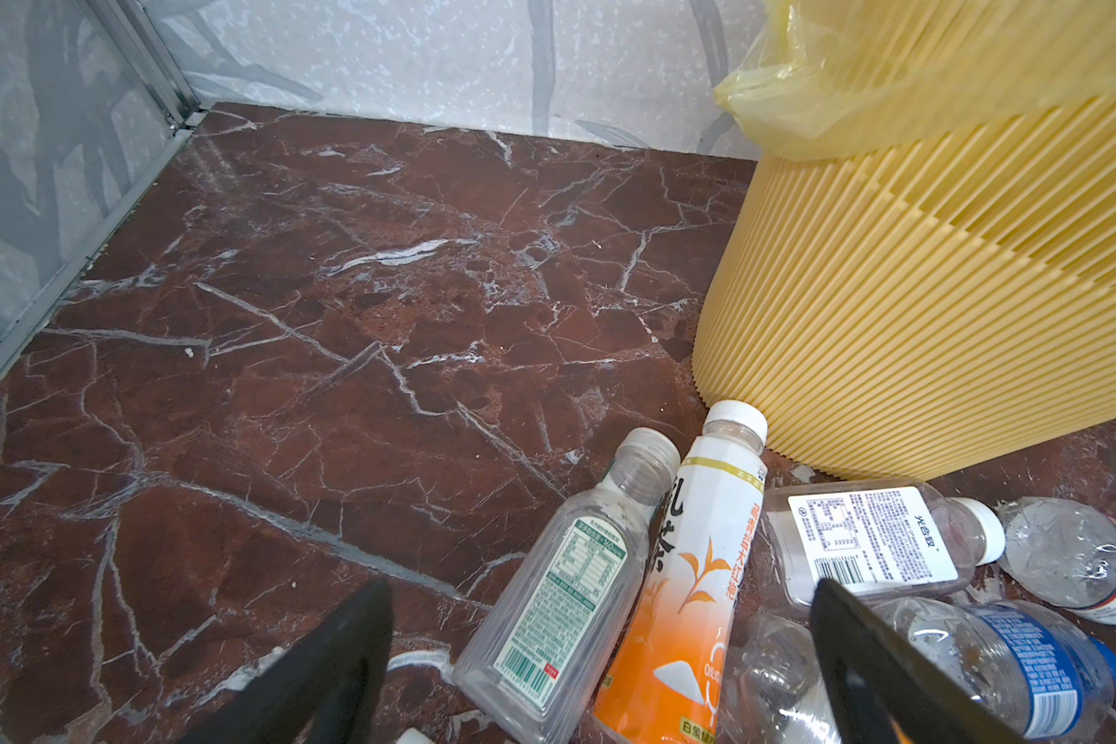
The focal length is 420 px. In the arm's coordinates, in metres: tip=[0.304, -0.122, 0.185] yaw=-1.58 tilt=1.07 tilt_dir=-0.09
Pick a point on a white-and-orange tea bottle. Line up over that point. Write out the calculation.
White-and-orange tea bottle: at (658, 695)
Going straight down, the gripper lands at: (558, 642)
Gap right in the picture: about 0.046 m
Gap up in the picture: about -0.019 m
Picture right, in the arm's axes = (cos(yaw), sin(yaw)) = (cos(-1.58), sin(-1.58)) = (-0.009, -1.000)
Picture up, in the arm's axes = (-sin(yaw), cos(yaw)) = (1.000, -0.009)
Move = gap right * picture right + gap up * picture up = 0.046 * (-0.009, -1.000) + (-0.019) * (1.000, -0.009) = (-0.019, -0.046) m
New position = tip + move = (0.304, -0.122) + (-0.019, -0.046) = (0.285, -0.168) m
Length of the move = sqrt((-0.019)^2 + (-0.046)^2) = 0.050 m
Lined up before moving (within 0.02 m)? 0.050 >= 0.02, so no
